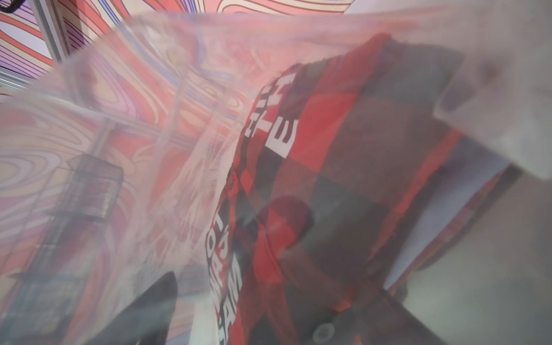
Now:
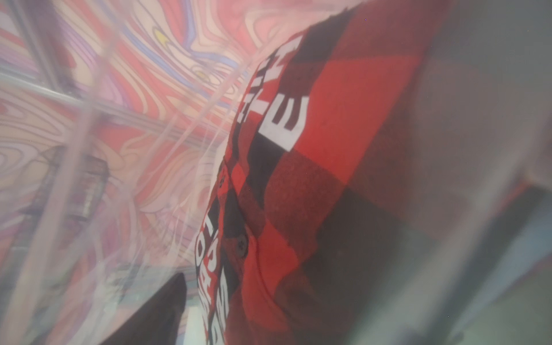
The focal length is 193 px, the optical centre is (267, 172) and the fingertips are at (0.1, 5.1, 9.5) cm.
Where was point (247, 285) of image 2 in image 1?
[258, 260]
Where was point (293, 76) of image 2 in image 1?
[288, 104]
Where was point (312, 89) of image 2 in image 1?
[300, 115]
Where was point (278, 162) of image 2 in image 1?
[279, 167]
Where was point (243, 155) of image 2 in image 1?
[251, 163]
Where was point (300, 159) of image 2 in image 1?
[292, 163]
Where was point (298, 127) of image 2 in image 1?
[291, 140]
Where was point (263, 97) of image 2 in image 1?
[267, 118]
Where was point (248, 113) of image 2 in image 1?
[255, 129]
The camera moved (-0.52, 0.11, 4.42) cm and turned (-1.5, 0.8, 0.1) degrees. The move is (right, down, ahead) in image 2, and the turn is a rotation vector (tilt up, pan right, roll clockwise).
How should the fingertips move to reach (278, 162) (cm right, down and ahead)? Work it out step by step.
Same point in image 1: (279, 167)
Lens distortion: small
Without the rotation = (279, 167) rotated by (1.5, -0.8, -0.1) degrees = (276, 162)
Shift in x = 276 - 278 = -2 px, too small to triangulate
Depth ~ 10.4 cm
Right of the camera = (x - centre x) * depth / focal length = (278 - 267) * 10.4 / 193 = 0.6 cm
Down from the camera = (y - centre y) * depth / focal length = (162 - 172) * 10.4 / 193 = -0.5 cm
Offset = (right, down, depth) - fingertips = (0.6, -0.5, 10.4) - (0.1, 5.1, 9.5) = (0.5, -5.6, 0.9) cm
Between the fingers? no
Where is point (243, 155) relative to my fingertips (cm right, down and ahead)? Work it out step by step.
Same point in image 1: (251, 163)
Lens distortion: small
Without the rotation = (251, 163) rotated by (1.5, -0.8, -0.1) degrees = (248, 158)
Shift in x = 248 - 243 = 5 px, too small to triangulate
Depth ~ 15.4 cm
Right of the camera ~ -1.9 cm
Down from the camera ~ -1.2 cm
Offset = (right, down, depth) - fingertips = (-1.9, -1.2, 15.4) - (0.1, 5.1, 9.5) = (-2.0, -6.3, 5.9) cm
Between the fingers? no
